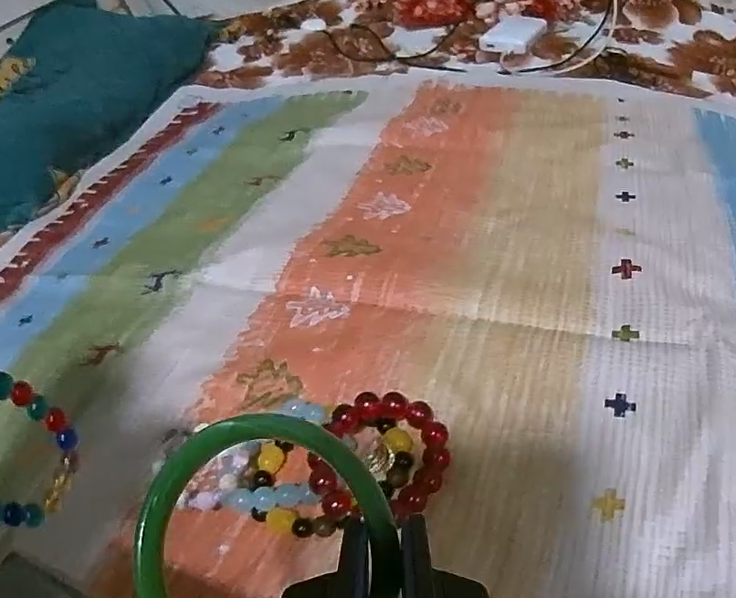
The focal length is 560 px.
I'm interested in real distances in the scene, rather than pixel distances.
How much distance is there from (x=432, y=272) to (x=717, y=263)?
0.657 ft

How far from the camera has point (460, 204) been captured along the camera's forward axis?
43.8 cm

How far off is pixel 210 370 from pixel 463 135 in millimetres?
342

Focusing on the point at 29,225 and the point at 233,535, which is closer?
the point at 233,535

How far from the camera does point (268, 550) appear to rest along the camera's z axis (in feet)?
0.762

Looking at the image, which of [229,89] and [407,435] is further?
[229,89]

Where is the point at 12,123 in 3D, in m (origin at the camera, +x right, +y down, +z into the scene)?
(-0.494, -0.270, 0.650)

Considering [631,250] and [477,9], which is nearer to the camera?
[631,250]

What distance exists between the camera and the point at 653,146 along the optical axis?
47.9cm

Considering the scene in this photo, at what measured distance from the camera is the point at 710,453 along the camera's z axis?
0.225 m

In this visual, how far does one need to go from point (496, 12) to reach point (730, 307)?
71.3 cm

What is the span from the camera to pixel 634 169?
1.469ft

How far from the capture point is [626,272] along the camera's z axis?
341 millimetres

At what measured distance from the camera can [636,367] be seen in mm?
277

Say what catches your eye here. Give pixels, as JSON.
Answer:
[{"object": "green bangle", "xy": [168, 495]}]

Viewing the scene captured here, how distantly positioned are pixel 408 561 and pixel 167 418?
9.60 inches

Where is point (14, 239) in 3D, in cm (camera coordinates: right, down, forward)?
(-41.4, -8.8, 56.7)

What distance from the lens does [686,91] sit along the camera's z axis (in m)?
0.583
